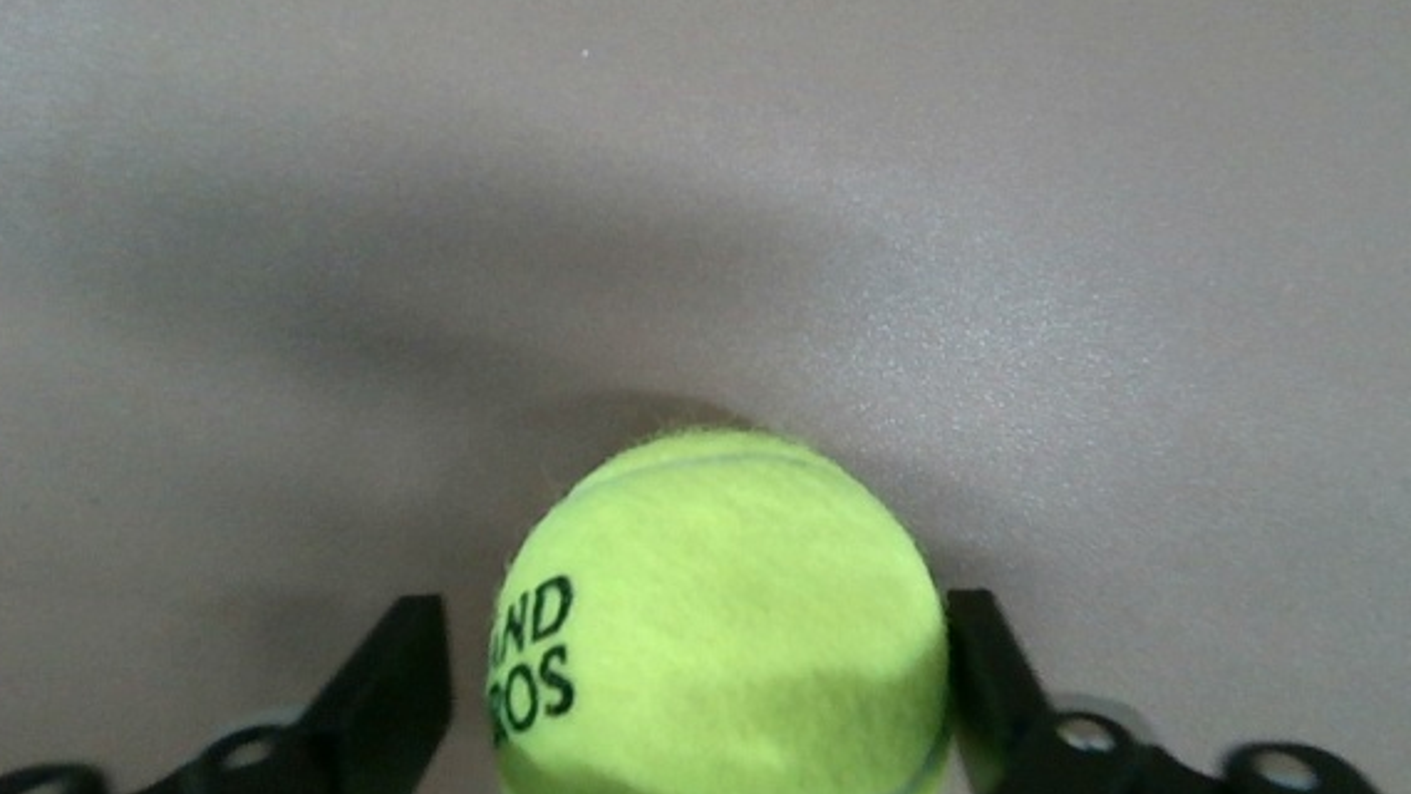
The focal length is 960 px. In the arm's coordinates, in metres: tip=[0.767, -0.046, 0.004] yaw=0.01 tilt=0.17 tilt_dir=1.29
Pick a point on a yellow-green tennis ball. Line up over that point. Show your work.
Yellow-green tennis ball: at (705, 648)
Spot straight below the gripper: (698, 641)
Offset right in the image ≈ 0.002 m
Offset up in the image ≈ 0.015 m
Image right, in the arm's axes = (cos(yaw), sin(yaw)) = (cos(0.01), sin(0.01)) = (1.000, 0.010)
Image up, in the arm's axes = (-sin(yaw), cos(yaw)) = (-0.010, 1.000)
Move = offset right × image right + offset up × image up = 0.002 × (1.000, 0.010) + 0.015 × (-0.010, 1.000) = (0.002, 0.015) m
Target = tip + move = (0.767, -0.046) + (0.002, 0.015) = (0.769, -0.031) m
Length of the move = √(0.002² + 0.015²) = 0.015 m
Lined up before moving (within 0.02 m)? 0.015 < 0.02, so yes
